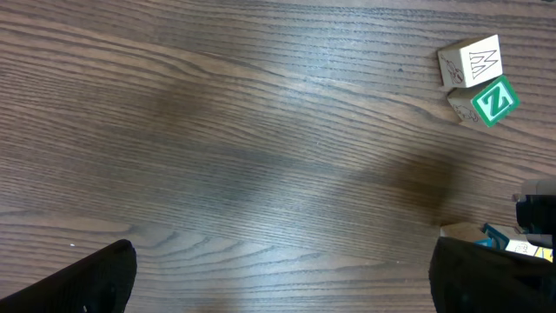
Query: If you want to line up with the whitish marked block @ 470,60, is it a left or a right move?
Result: right
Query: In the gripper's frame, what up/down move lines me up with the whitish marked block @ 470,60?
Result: 4.5 cm up
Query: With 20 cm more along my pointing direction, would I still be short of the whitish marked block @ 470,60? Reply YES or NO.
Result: NO
